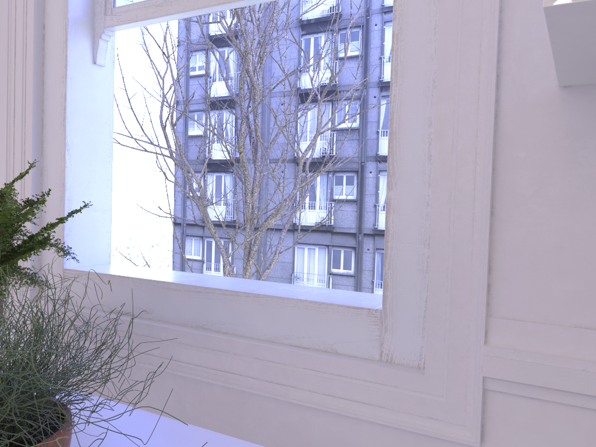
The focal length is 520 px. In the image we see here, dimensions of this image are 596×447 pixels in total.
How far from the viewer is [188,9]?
1.45 m

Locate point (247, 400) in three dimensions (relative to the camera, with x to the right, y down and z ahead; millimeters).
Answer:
(-119, 415, 1208)

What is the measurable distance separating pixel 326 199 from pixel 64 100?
339 centimetres

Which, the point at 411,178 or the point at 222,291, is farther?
the point at 222,291

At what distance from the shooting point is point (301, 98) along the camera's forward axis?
492cm

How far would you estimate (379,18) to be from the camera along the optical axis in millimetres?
4533

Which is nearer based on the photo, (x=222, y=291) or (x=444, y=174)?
(x=444, y=174)

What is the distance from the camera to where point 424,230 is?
104cm

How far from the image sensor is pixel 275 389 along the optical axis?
1158mm

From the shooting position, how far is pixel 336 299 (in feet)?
3.88

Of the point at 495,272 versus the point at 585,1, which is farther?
the point at 495,272

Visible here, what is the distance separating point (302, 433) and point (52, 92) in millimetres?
1241

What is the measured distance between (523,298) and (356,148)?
12.6 feet

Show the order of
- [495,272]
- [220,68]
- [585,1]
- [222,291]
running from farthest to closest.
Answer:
[220,68] → [222,291] → [495,272] → [585,1]

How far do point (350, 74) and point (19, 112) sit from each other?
3.50 metres

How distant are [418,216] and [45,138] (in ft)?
3.95

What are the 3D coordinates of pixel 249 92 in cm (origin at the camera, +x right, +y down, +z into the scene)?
(-30, -81, 321)

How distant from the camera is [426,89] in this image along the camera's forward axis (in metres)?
1.03

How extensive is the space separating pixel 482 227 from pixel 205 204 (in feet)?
7.30

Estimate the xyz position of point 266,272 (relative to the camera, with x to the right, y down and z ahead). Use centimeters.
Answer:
(-21, 32, 345)

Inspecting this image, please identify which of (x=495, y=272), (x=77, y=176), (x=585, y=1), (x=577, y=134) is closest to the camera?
(x=585, y=1)

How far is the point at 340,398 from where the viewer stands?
1082 millimetres

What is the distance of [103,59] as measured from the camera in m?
1.66
